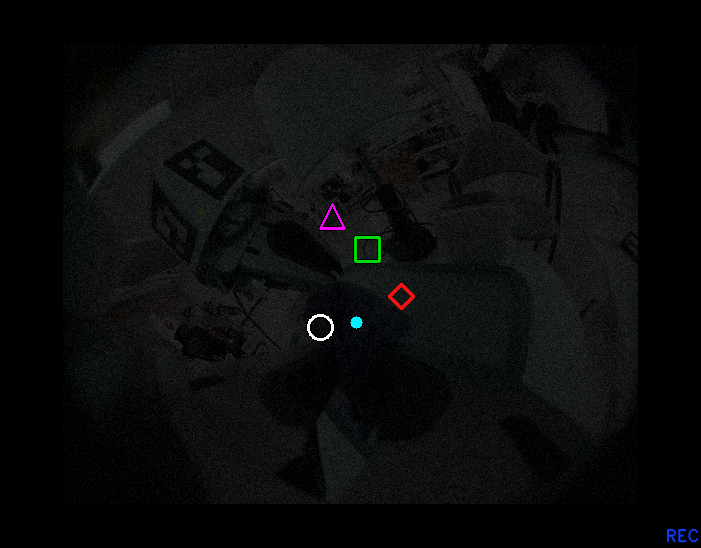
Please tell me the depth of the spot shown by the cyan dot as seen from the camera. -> Maybe 3.8 in.
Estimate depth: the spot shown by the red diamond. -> Roughly 7.7 in from the viewpoint.
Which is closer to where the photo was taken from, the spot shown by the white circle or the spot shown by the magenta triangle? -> Looks like the spot shown by the white circle.
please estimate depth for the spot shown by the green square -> I'd estimate 14.6 in.
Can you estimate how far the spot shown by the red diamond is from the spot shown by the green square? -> About 8.1 in.
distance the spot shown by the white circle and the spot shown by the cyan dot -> Best guess: 1.1 in.
